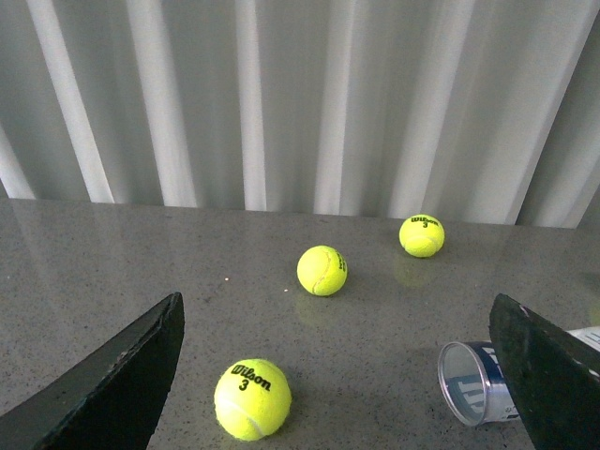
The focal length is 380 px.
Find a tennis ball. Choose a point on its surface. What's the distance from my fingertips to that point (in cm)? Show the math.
Where the fingertips would meet: pixel (332, 309), depth ≈ 10.2 cm
Tennis ball: pixel (253, 396), depth ≈ 31.1 cm
Forward = object depth − fingertip depth = 31.1 − 10.2 = 20.9 cm
Right of the fingertips ≈ -4.7 cm
Down from the fingertips ≈ 11.7 cm
Distance = √(forward² + right² + down²) = √(20.9² + (-4.7)² + 11.7²) = 24.4 cm
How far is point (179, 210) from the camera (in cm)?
69.4
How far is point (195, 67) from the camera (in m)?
0.59
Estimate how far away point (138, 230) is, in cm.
62.8
